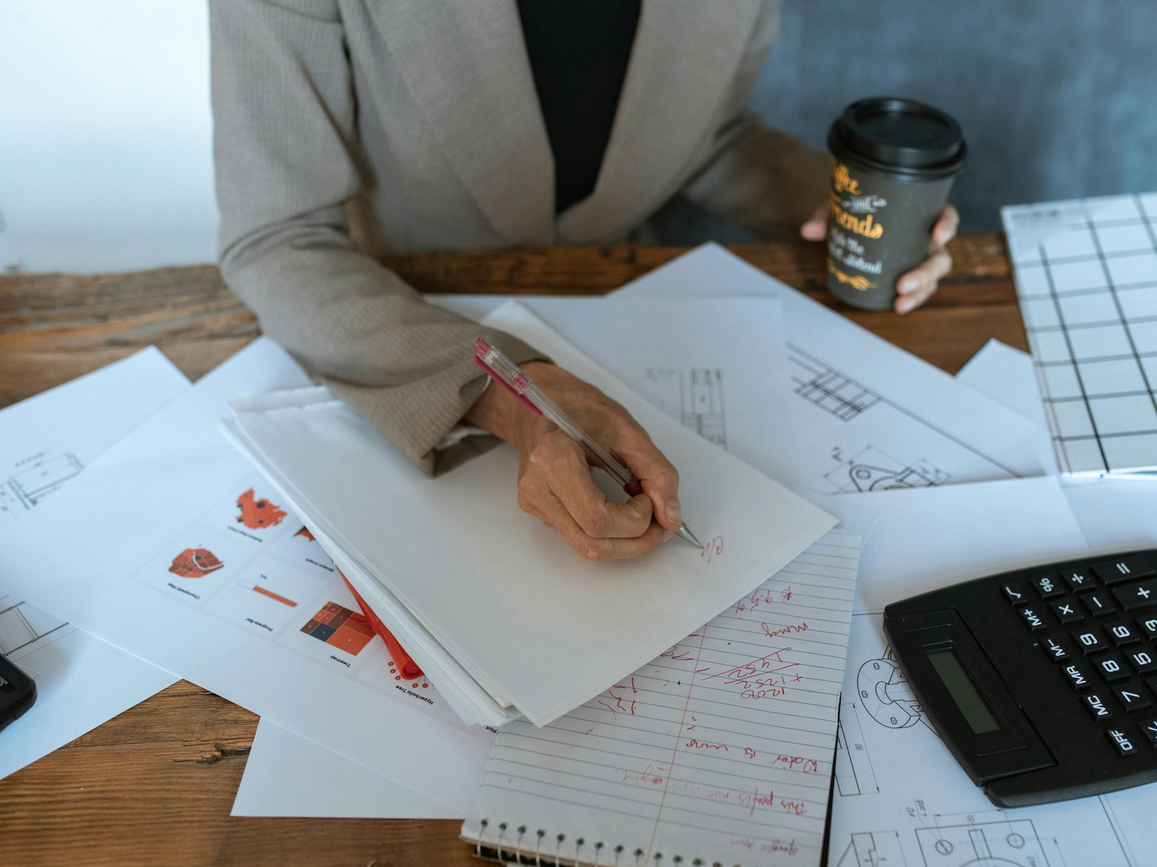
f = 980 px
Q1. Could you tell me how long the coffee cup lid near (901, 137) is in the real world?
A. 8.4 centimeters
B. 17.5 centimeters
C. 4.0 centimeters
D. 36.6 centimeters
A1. A. 8.4 centimeters

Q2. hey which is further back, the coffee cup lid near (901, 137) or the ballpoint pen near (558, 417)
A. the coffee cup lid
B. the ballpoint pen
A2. A. the coffee cup lid

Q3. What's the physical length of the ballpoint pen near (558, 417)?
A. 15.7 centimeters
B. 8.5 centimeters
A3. A. 15.7 centimeters

